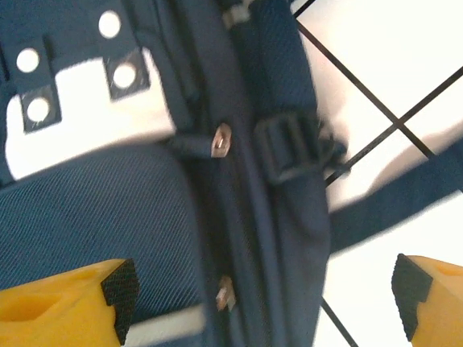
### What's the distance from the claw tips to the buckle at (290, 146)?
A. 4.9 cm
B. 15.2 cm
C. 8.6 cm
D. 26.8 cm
C. 8.6 cm

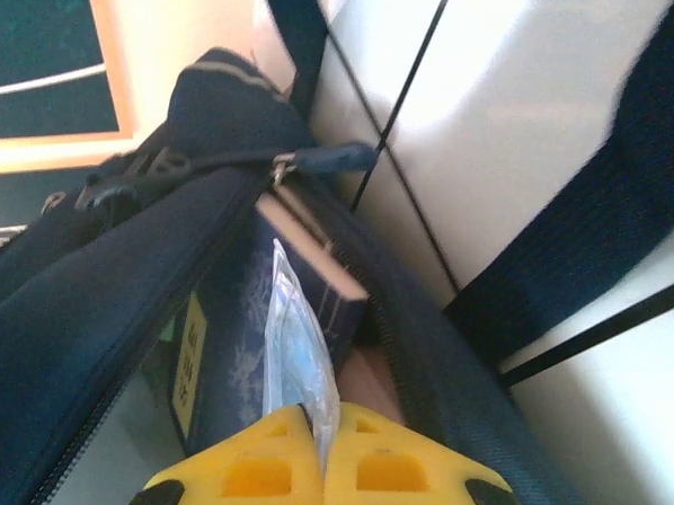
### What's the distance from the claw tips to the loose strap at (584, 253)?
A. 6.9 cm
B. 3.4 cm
A. 6.9 cm

